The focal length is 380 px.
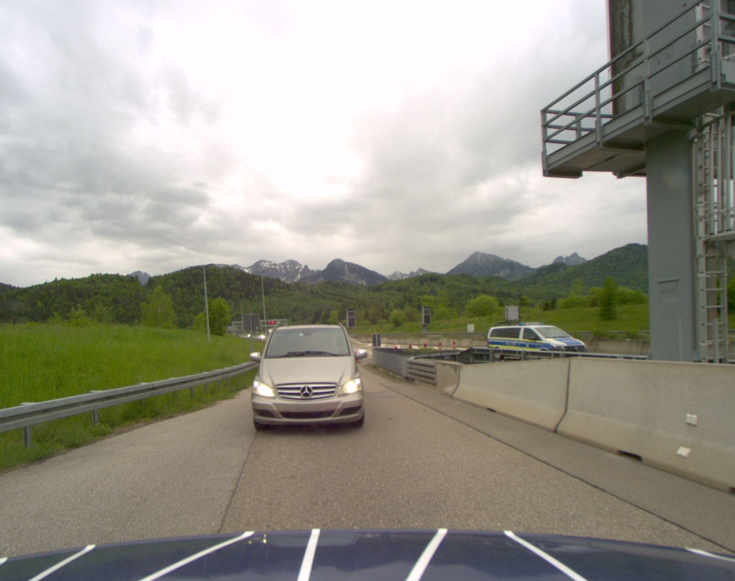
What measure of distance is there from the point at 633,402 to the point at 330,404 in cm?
384

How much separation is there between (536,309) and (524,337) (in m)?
60.3

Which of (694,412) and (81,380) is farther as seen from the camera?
(81,380)

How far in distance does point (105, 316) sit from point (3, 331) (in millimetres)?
25521

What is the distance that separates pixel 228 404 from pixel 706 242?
10.4 m

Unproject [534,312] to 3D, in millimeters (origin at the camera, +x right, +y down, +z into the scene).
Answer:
(27457, 4123, 67886)

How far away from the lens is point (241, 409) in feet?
28.2

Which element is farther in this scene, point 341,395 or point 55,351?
point 55,351

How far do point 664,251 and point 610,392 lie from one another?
139 inches

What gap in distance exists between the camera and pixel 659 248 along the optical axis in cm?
754

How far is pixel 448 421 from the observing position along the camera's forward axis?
23.8ft

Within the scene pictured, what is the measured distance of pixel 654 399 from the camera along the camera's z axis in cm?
464

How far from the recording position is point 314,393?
5554 mm

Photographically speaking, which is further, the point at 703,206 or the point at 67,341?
the point at 67,341

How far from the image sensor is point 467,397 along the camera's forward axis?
8.65 meters

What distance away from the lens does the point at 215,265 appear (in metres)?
26.4

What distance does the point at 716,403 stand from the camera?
4.04 metres

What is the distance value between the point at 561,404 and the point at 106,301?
4064 centimetres

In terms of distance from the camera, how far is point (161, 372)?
12367mm

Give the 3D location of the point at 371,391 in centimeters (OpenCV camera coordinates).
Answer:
(4, 311, 1131)

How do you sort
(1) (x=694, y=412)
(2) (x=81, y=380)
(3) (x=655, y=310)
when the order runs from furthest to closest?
(2) (x=81, y=380)
(3) (x=655, y=310)
(1) (x=694, y=412)

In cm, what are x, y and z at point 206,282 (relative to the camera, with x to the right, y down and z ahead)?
(-1166, -54, 2597)

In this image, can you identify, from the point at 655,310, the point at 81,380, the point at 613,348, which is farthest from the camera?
the point at 613,348
